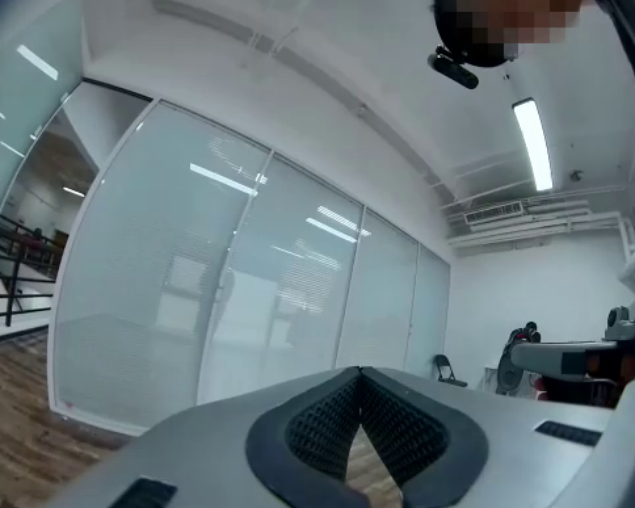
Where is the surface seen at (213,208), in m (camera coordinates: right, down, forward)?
(-0.730, -0.323, 1.352)

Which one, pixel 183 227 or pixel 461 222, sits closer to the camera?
pixel 183 227

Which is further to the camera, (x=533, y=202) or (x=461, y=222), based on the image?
(x=461, y=222)

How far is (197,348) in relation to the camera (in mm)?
1159

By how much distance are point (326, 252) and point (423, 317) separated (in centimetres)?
167.0

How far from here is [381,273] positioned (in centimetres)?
203.0

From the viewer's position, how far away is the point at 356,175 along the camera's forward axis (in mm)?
2059

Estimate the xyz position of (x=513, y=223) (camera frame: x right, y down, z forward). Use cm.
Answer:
(274.1, -51.5, 199.2)

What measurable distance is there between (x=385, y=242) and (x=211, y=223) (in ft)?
5.509

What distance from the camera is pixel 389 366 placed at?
1.894m

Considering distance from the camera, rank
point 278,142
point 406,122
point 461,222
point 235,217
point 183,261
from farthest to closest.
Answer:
point 461,222 > point 406,122 > point 278,142 > point 235,217 > point 183,261

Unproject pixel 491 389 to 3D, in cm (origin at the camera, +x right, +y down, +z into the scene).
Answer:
(235.0, 188.3, 171.6)

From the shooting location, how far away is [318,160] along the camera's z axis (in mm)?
1838

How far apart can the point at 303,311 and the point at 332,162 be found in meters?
1.450

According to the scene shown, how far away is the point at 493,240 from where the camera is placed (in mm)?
2338

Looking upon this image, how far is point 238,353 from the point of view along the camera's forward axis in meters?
1.275

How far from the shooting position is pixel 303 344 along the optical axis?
1.511 metres

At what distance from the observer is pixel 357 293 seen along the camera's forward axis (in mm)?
1839

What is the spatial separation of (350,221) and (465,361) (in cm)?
271.2

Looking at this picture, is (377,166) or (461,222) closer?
(377,166)

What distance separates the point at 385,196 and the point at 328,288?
4.351 feet

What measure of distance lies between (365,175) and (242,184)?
51.98 inches

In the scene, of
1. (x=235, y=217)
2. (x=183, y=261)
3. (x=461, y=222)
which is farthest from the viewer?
(x=461, y=222)
